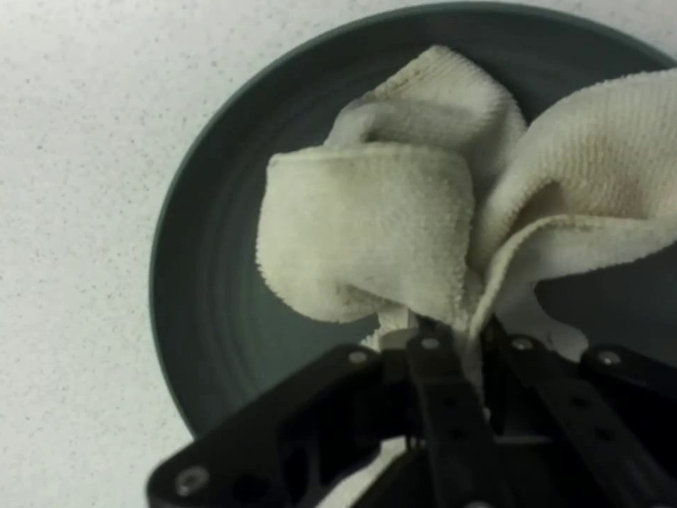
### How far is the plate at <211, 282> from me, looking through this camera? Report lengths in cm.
approximately 24 centimetres

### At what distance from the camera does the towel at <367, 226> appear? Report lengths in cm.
approximately 15 centimetres

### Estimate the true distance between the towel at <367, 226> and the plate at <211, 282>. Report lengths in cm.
approximately 11 centimetres

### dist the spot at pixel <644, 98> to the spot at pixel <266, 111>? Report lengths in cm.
approximately 13 centimetres

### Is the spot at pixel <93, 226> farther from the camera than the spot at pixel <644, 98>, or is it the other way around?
the spot at pixel <93, 226>

